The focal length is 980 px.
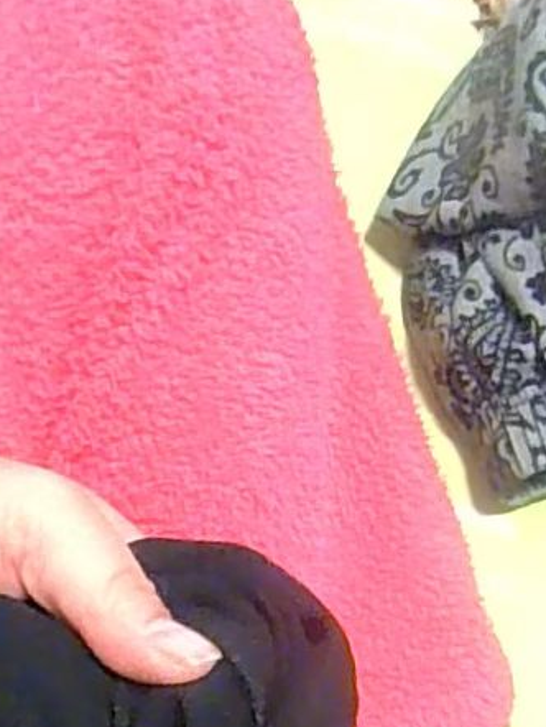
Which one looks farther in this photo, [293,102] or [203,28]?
[293,102]

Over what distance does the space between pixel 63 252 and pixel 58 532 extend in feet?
0.366

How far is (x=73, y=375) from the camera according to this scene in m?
0.325

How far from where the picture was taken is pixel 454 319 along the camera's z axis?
447 mm

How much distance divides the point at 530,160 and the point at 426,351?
0.102 m

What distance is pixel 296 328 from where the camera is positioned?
0.337 meters

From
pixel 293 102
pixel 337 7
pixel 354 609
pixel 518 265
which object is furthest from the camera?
pixel 337 7

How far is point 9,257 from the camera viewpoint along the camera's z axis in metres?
0.301

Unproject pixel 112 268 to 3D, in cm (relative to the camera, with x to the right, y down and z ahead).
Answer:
(-4.9, -2.8, 31.1)

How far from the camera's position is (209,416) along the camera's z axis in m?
0.322

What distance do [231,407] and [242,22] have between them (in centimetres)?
12.2

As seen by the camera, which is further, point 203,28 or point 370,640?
point 370,640

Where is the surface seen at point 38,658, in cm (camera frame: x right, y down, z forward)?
(-5.3, 6.7, 21.9)

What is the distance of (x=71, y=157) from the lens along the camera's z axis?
0.303 meters

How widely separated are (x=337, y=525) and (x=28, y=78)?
0.198 m

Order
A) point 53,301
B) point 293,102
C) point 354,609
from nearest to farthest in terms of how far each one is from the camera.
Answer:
point 53,301, point 293,102, point 354,609

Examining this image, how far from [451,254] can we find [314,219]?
14.7 centimetres

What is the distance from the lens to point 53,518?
8.82 inches

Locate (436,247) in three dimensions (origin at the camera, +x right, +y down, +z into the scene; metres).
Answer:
(0.080, -0.055, 0.483)

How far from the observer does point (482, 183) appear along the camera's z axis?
0.450 metres

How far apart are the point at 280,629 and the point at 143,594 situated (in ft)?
0.110

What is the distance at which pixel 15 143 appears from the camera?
0.987ft

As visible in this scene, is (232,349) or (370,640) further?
(370,640)
